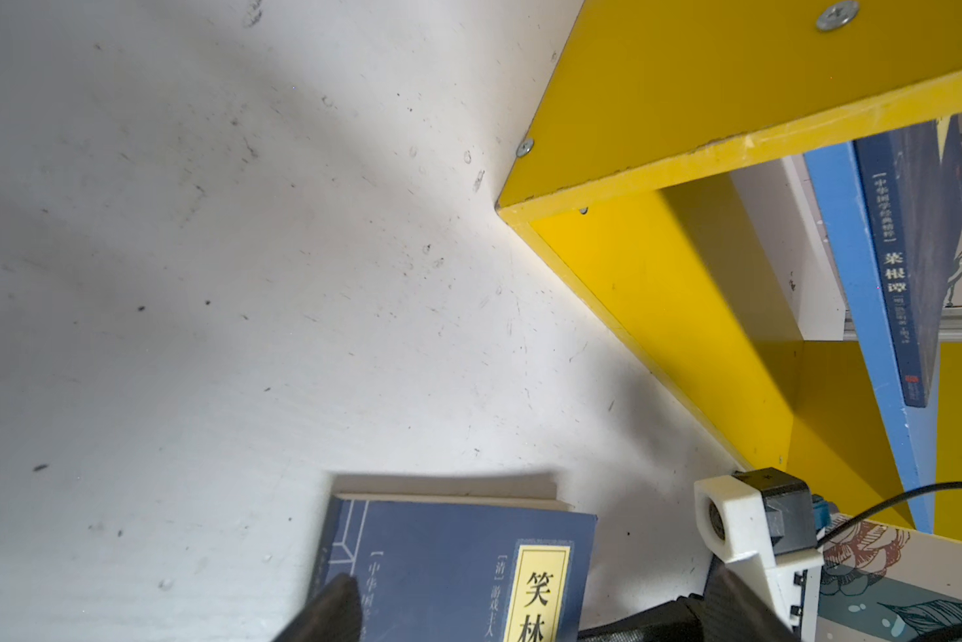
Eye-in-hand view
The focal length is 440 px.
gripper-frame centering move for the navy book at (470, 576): 2.5 centimetres to the left / 8.6 centimetres down
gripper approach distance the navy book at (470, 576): 6.9 centimetres
